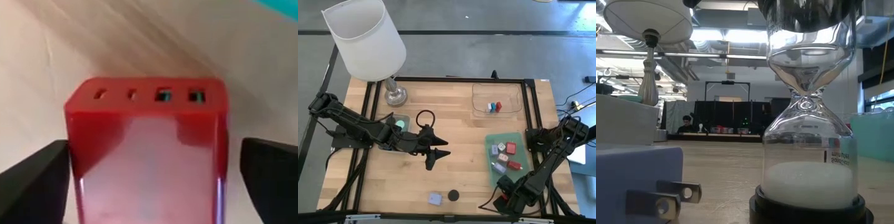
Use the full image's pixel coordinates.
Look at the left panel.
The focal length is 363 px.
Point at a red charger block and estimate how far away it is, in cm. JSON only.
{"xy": [148, 168], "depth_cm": 9.9}
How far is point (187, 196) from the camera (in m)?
0.099
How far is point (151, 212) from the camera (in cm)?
10.3
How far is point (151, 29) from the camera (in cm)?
10.9
